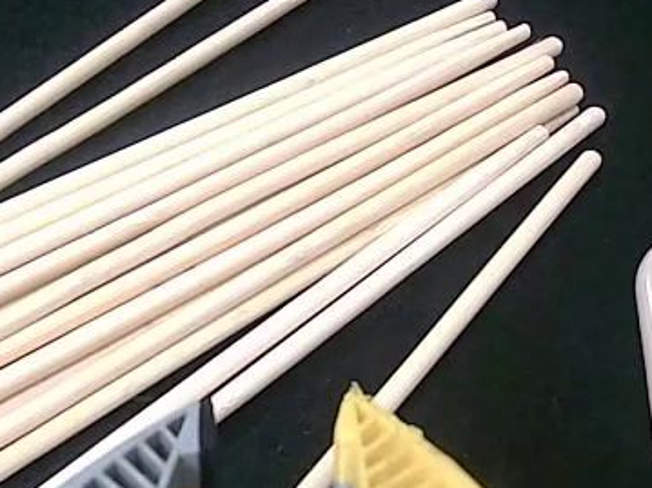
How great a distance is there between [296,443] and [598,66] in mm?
137

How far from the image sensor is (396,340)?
19.3 cm

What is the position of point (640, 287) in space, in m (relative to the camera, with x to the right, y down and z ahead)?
(0.074, 0.011, 0.205)

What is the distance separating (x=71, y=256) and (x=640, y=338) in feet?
0.44

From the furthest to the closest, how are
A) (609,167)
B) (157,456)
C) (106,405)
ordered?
(609,167) → (106,405) → (157,456)

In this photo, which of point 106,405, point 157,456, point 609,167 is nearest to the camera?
point 157,456

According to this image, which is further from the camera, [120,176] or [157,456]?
[120,176]

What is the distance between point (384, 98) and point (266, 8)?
0.05 metres

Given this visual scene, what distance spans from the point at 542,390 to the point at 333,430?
1.92 inches

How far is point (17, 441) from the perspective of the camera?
170mm

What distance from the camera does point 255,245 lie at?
0.636ft

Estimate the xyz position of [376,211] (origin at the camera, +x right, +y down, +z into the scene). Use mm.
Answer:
(12, -8, 202)

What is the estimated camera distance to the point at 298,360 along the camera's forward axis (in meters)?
0.19

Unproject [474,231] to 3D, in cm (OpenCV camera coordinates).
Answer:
(3.7, -0.3, 20.9)

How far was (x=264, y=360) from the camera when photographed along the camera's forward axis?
0.18 m

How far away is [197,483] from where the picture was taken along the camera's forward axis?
11.5cm

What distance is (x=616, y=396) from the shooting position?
0.19 meters

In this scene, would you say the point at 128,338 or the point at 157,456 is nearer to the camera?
the point at 157,456

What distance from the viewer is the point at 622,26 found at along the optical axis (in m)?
0.25

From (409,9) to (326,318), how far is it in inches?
4.05

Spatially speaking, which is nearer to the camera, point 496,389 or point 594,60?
point 496,389

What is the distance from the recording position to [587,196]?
21.8cm

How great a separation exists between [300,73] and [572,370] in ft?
0.33
